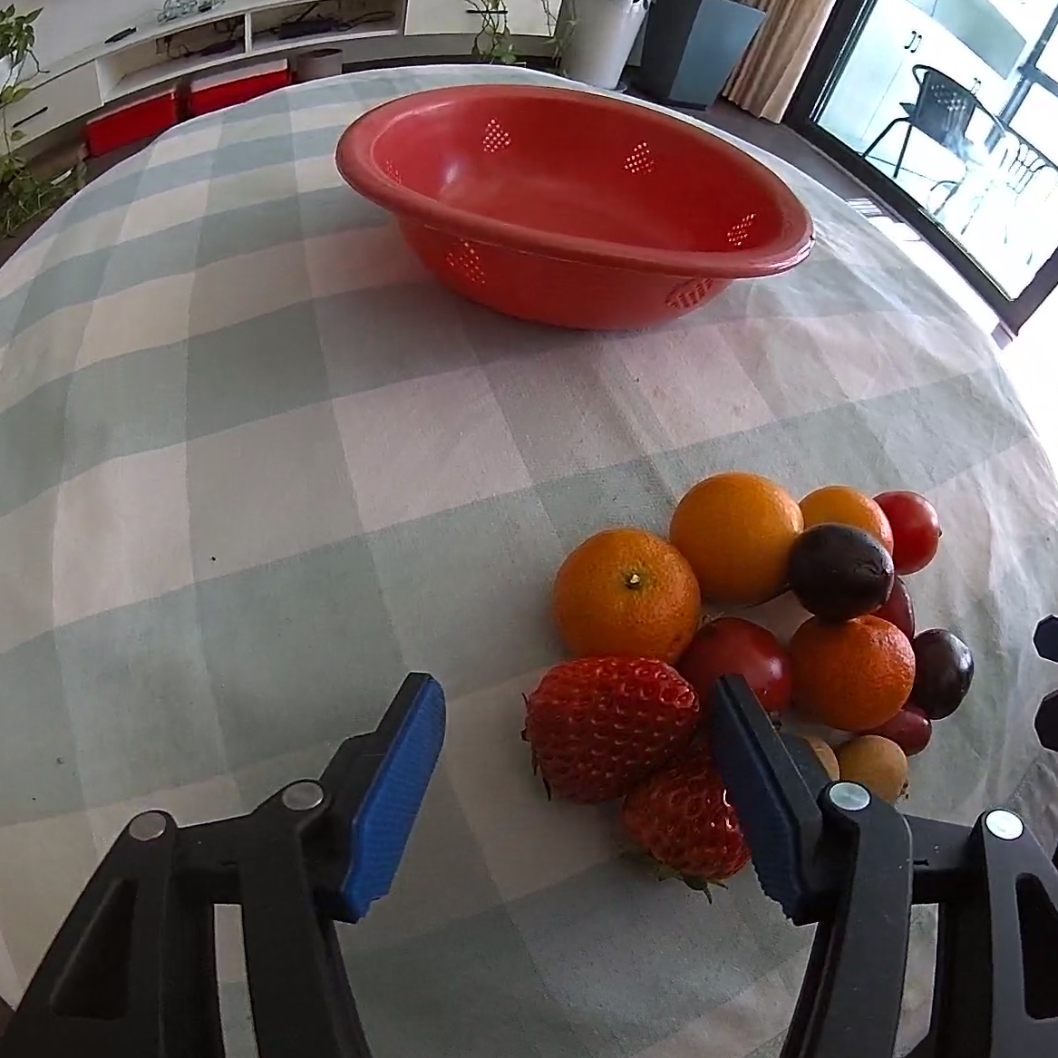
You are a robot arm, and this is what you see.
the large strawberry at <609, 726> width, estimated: 3.8 cm.
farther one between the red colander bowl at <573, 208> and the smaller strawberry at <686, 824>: The red colander bowl.
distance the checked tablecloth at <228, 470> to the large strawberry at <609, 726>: 13.6 cm.
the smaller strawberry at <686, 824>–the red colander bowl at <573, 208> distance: 27.8 cm.
